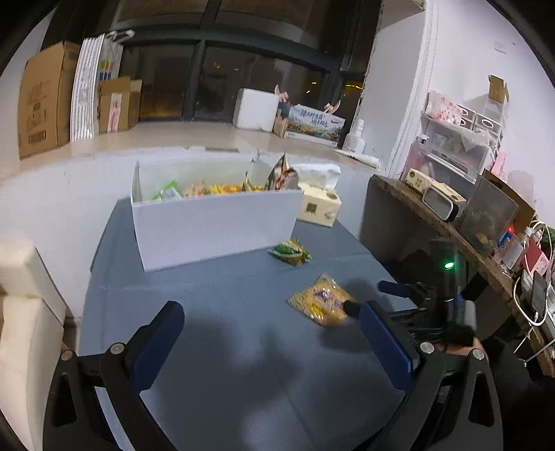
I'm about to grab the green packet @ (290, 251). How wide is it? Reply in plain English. Just about 5.0 cm.
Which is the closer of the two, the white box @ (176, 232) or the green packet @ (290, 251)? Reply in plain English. Looks like the white box.
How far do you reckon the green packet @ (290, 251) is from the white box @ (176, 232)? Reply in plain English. About 19.0 cm, straight-line.
